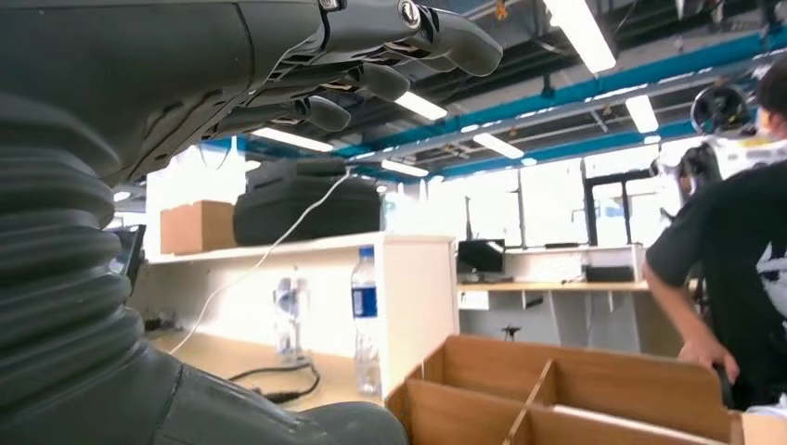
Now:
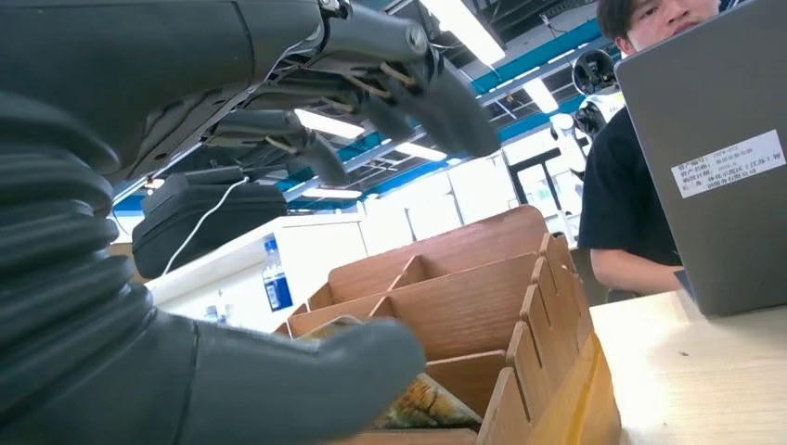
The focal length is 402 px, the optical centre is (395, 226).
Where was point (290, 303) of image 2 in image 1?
[374, 314]
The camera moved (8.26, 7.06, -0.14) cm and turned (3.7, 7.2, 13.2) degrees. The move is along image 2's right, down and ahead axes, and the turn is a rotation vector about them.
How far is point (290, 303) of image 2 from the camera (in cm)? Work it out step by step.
In image 1: (374, 314)
Lens distortion: small
Corrected for the turn = (374, 314) rotated by (-3.7, -7.2, -13.2) degrees = (347, 351)
Disparity in x = 347 - 290 = 57 px
Pixels from centre = 347 - 395 = -48 px
Depth = (focal length * move right - pixels from centre * move ahead) / disparity = (402 * 8.26 - (-48) * (-0.14)) / 57 = (3320.52 - 6.72) / 57 = 3313.8 / 57 = 58.1 cm
